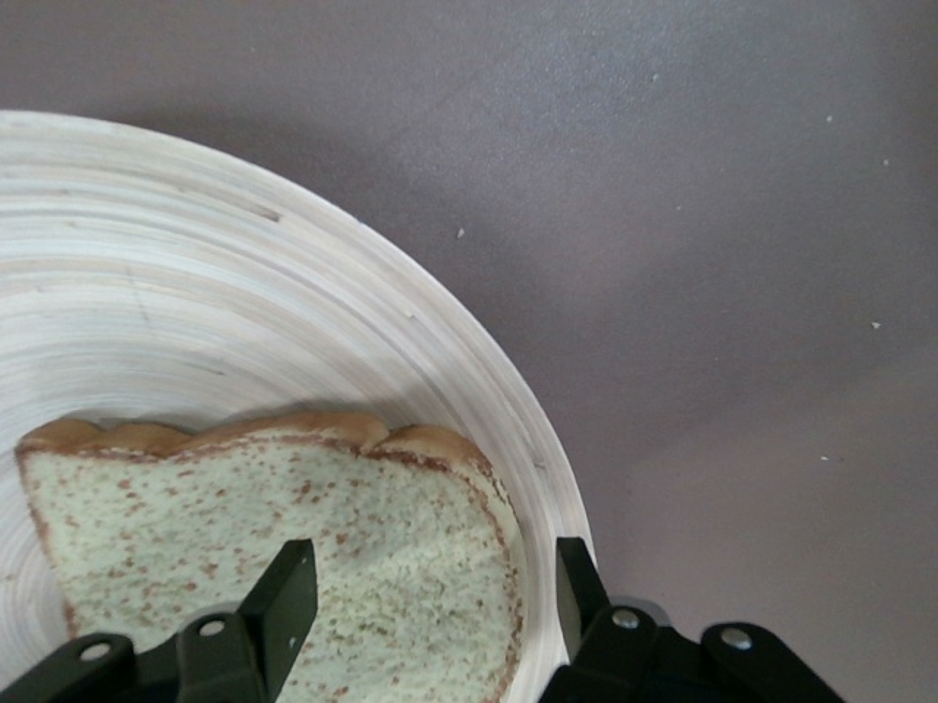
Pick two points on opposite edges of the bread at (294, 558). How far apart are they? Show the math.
True span ≈ 13.7 cm
Edge pixels: (49, 558), (522, 558)
Span in the image = 522 − 49 = 473 px
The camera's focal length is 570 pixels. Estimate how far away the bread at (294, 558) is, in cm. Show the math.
Depth = focal length × true span ÷ span in the image = 570 × 13.7 ÷ 473 = 16.5 cm
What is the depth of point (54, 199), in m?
0.14
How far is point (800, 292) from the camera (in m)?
0.21
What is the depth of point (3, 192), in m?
0.14
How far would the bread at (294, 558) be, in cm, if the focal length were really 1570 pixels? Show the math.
Depth = focal length × true span ÷ span in the image = 1570 × 13.7 ÷ 473 = 45.5 cm
